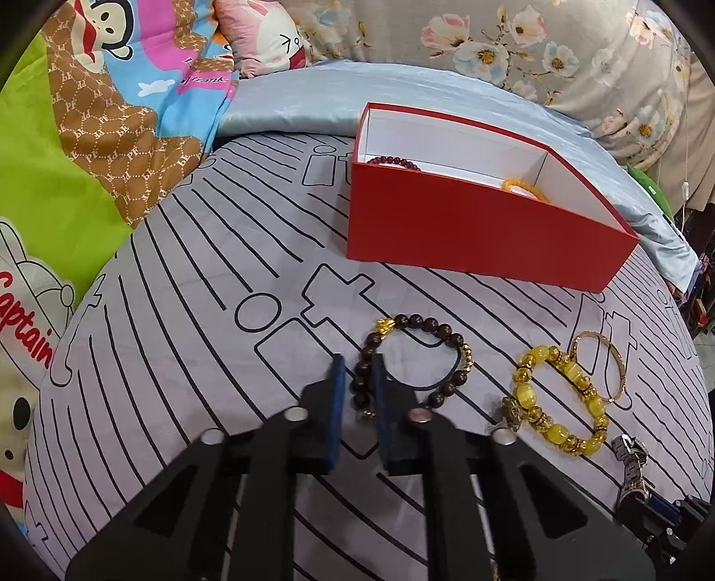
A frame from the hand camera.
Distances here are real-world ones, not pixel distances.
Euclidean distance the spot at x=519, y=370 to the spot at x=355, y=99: 415 millimetres
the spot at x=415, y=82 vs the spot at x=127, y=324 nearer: The spot at x=127, y=324
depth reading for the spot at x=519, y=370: 126 millimetres
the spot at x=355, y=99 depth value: 351 millimetres
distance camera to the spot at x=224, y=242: 176 millimetres
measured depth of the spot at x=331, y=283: 161 millimetres
